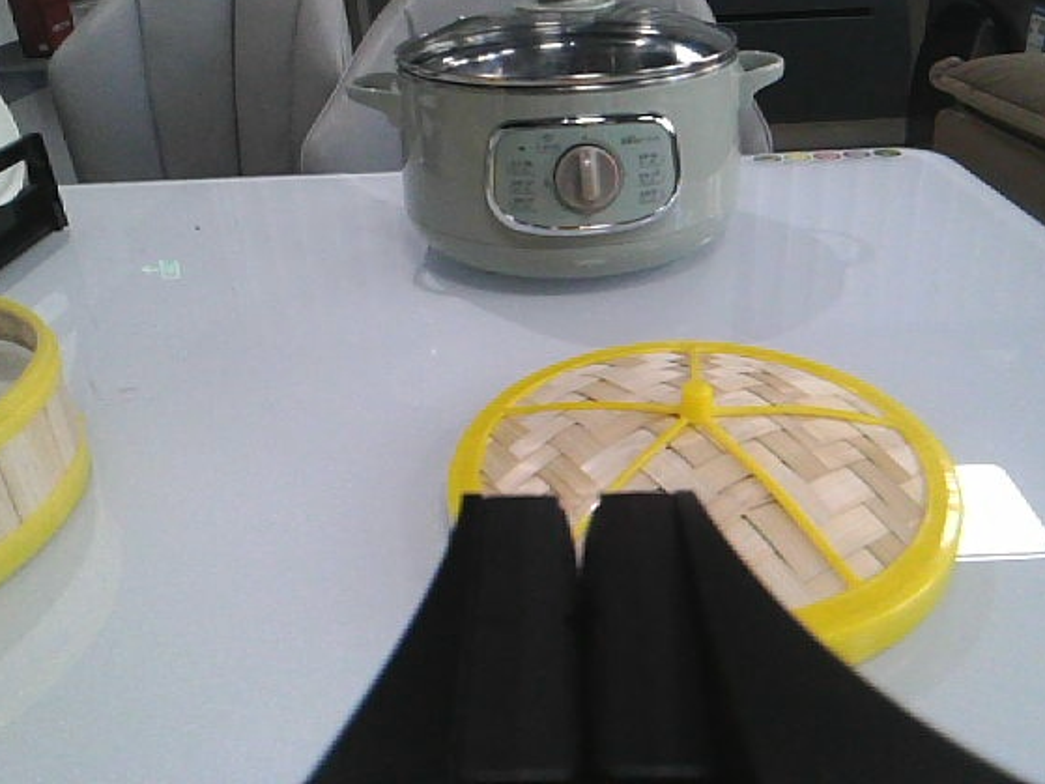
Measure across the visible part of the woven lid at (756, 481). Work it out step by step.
True size ≈ 21.5 cm
Opposite edges: (511, 389), (953, 556)
Size in the image = sqrt((953 - 511)^2 + (556 - 389)^2) = 472 px
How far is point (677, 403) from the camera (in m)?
0.41
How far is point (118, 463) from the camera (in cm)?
45.7
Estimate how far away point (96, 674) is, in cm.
33.6
